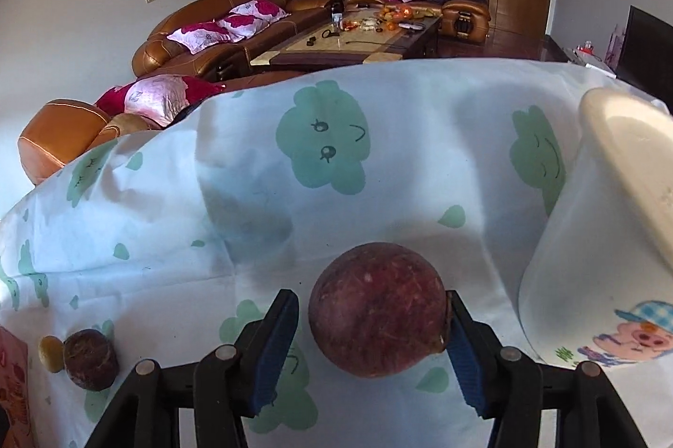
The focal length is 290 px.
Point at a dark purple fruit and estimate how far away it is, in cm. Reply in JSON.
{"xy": [377, 316], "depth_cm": 8.9}
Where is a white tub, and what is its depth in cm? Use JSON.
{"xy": [614, 255], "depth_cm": 5.4}
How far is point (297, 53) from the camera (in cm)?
125.2
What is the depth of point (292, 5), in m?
2.49
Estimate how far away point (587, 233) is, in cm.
6.6
